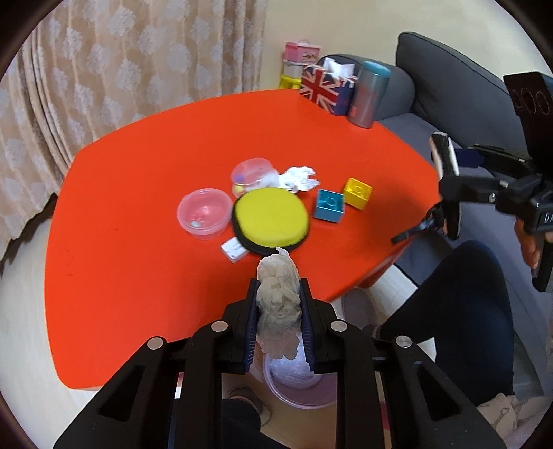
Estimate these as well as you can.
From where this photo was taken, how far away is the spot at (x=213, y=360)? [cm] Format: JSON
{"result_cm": 6.1}
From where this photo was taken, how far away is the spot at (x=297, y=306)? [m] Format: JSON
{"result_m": 0.100}
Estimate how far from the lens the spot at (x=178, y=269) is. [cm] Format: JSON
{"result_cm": 19.7}
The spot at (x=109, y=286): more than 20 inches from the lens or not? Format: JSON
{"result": false}
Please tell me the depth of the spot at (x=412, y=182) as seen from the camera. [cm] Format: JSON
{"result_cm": 32.5}
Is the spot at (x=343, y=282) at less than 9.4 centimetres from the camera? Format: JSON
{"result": false}
